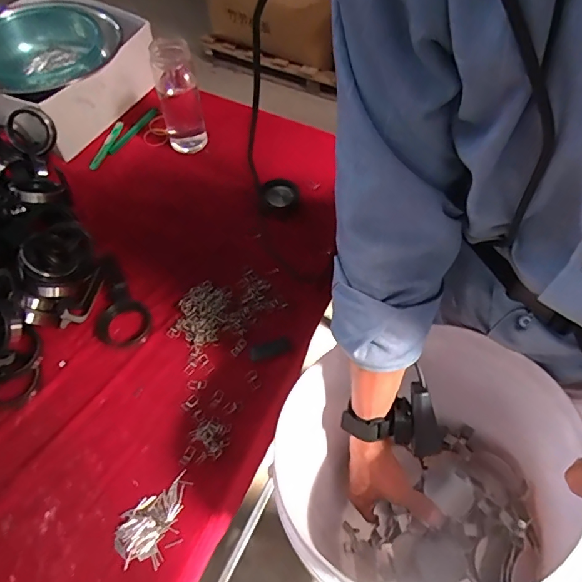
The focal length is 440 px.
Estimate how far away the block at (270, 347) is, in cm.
61.8
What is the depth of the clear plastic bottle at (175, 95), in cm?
73.3
